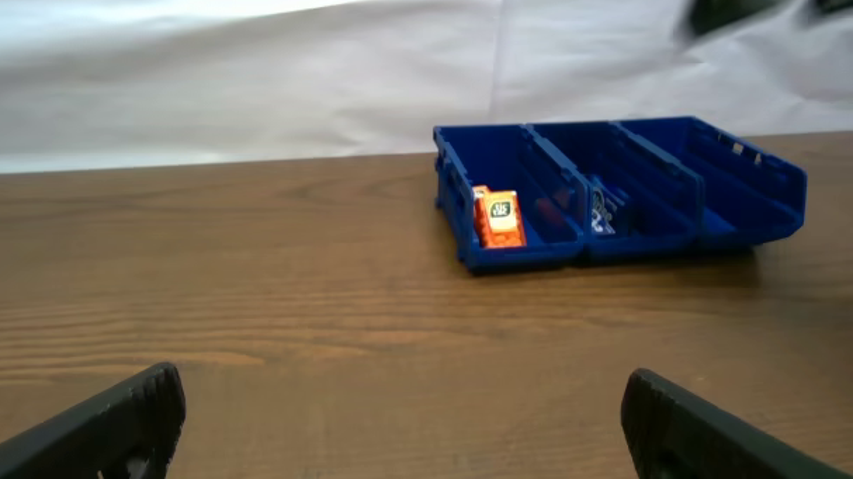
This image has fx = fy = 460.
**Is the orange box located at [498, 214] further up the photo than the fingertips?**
Yes

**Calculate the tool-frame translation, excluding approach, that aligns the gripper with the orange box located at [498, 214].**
7.3 cm to the right / 9.5 cm down

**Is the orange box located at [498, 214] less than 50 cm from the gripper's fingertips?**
Yes

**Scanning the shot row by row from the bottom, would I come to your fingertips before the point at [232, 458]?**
No

